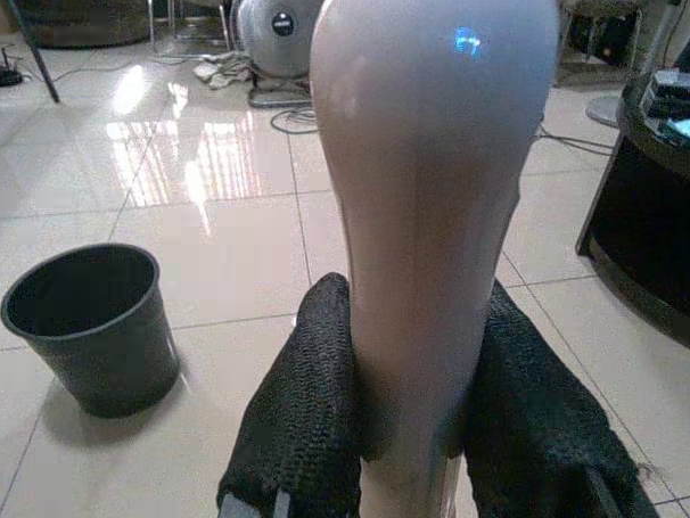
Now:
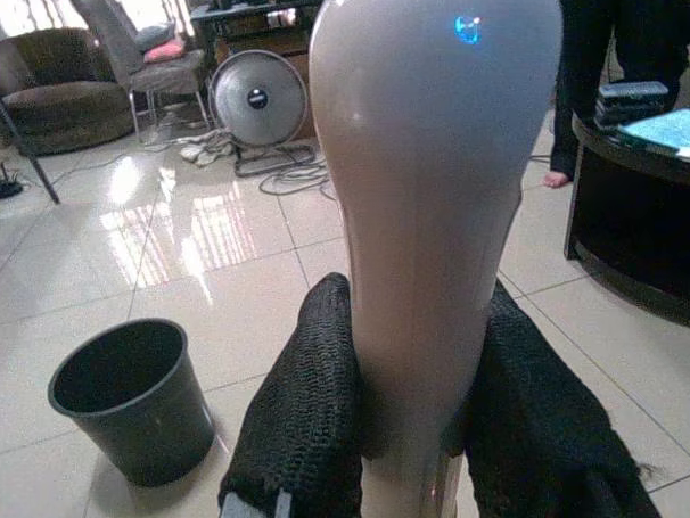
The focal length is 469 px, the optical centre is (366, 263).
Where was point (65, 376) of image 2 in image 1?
[22, 293]
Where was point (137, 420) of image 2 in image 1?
[94, 351]
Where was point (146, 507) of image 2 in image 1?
[97, 437]
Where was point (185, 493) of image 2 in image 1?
[138, 430]
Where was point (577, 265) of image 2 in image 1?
[587, 263]
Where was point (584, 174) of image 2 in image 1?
[617, 167]
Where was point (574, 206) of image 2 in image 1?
[597, 200]
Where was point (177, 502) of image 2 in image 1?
[129, 438]
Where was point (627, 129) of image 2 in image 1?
[677, 125]
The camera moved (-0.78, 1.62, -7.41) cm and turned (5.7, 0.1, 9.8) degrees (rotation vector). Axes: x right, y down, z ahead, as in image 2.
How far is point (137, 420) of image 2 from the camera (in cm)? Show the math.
In image 1: (94, 351)
Lens distortion: small
With the camera's turn undone = (94, 351) rotated by (-5.7, -0.1, -9.8) degrees = (109, 447)
Parallax in x = 109 - 137 = -28 px
Pixels from centre = 109 - 366 = -257 px
Depth = (focal length * move right - pixels from centre * move ahead) / parallax = (469 * (-0.78) - (-257) * (-7.41)) / (-28) = (-365.82 - 1904.37) / (-28) = -2270.19 / (-28) = 81.1 cm
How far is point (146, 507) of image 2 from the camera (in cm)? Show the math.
In image 1: (97, 437)
Lens distortion: small
With the camera's turn undone = (97, 437) rotated by (-5.7, -0.1, -9.8) degrees = (122, 539)
Parallax in y = 539 - 507 = 32 px
Pixels from centre = 539 - 263 = 276 px
Depth = (focal length * move down - pixels from centre * move ahead) / parallax = (469 * 1.62 - 276 * (-7.41)) / 32 = (759.78 - (-2045.16)) / 32 = 2804.94 / 32 = 87.7 cm
